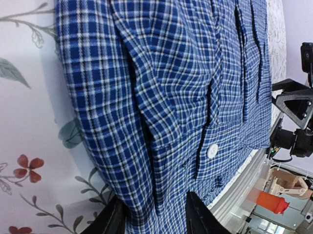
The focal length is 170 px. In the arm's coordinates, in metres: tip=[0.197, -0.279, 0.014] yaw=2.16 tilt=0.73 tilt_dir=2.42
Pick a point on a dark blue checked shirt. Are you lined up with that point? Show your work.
Dark blue checked shirt: at (161, 97)
Going straight down, the gripper lands at: (155, 198)
Gap right in the picture ≈ 0.007 m
Gap up in the picture ≈ 0.060 m
Picture right, in the arm's axes = (cos(yaw), sin(yaw)) = (cos(2.16), sin(2.16)) = (-0.556, 0.831)
Picture up, in the arm's axes = (-sin(yaw), cos(yaw)) = (-0.831, -0.556)
Move = gap right · picture right + gap up · picture up = 0.007 · (-0.556, 0.831) + 0.060 · (-0.831, -0.556) = (-0.054, -0.028) m
Goal = tip + move = (0.197, -0.279) + (-0.054, -0.028) = (0.143, -0.307) m
Distance to move = √((-0.054)² + (-0.028)²) = 0.061 m
Lined up (within 0.02 m)? 0.061 ≥ 0.02, so no
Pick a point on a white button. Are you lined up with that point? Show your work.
White button: at (212, 150)
Going straight down, the gripper lands at: (155, 198)
Gap right in the picture ≈ 0.059 m
Gap up in the picture ≈ 0.012 m
Picture right, in the arm's axes = (cos(yaw), sin(yaw)) = (cos(2.16), sin(2.16)) = (-0.556, 0.831)
Picture up, in the arm's axes = (-sin(yaw), cos(yaw)) = (-0.831, -0.556)
Move = gap right · picture right + gap up · picture up = 0.059 · (-0.556, 0.831) + 0.012 · (-0.831, -0.556) = (-0.043, 0.042) m
Goal = tip + move = (0.197, -0.279) + (-0.043, 0.042) = (0.154, -0.237) m
Distance to move = √((-0.043)² + 0.042²) = 0.060 m
Lined up (within 0.02 m)? 0.060 ≥ 0.02, so no
